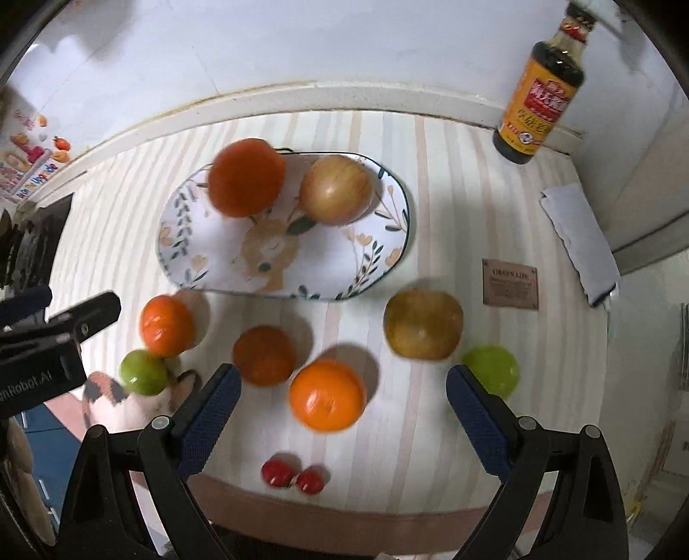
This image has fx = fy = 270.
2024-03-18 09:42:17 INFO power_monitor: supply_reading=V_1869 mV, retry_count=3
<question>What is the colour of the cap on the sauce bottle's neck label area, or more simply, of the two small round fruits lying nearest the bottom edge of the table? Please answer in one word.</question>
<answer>Red</answer>
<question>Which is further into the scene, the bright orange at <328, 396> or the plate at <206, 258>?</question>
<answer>the plate</answer>
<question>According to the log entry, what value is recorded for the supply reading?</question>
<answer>V_1869 mV</answer>
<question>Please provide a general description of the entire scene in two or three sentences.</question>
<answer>A robotic gripper is positioned above a table with a striped covering, on which various round fruits or similar produce are arranged. A decorated plate holds two of the round items, while others lie directly on the table. A bottle with a yellow and red label stands near the wall, and a folded cloth lies at the right side.</answer>
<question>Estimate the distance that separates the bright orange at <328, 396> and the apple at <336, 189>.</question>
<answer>15.9 cm</answer>
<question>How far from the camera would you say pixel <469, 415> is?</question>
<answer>8.2 cm</answer>
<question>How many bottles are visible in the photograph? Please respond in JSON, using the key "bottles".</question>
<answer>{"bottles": 1}</answer>
